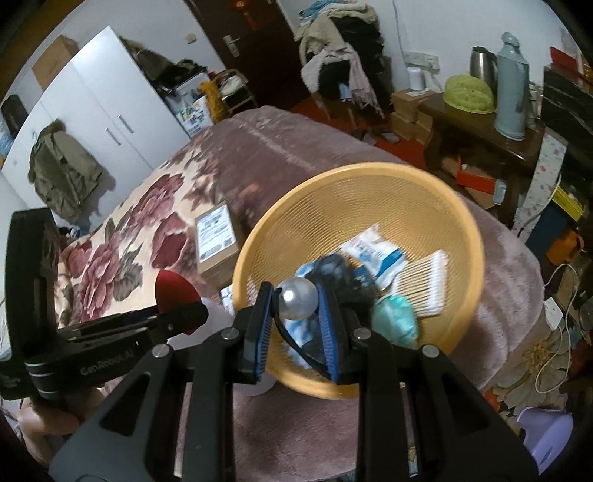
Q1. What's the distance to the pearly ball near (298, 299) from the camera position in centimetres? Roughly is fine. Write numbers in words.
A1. Eleven centimetres

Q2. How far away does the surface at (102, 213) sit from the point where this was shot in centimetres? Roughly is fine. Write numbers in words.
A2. One hundred forty-two centimetres

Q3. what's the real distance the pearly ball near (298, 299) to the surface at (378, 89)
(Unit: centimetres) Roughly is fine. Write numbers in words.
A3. One hundred fifty-eight centimetres

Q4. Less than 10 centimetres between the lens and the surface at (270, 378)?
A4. No

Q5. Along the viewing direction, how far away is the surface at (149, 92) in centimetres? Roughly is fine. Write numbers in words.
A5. One hundred fifteen centimetres

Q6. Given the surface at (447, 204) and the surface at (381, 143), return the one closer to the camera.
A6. The surface at (447, 204)

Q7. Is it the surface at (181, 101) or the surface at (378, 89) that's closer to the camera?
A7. The surface at (378, 89)

